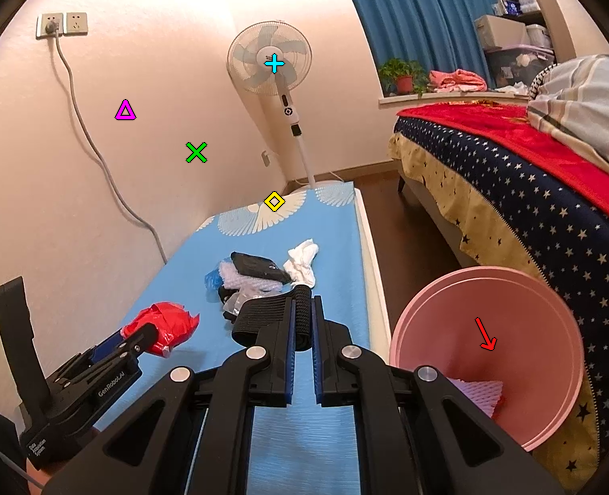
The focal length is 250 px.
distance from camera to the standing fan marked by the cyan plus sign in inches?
37.9 inches.
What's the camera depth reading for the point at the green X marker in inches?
28.3 inches.
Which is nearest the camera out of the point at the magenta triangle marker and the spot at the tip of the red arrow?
The spot at the tip of the red arrow.
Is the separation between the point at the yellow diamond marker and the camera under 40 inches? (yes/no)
Yes.
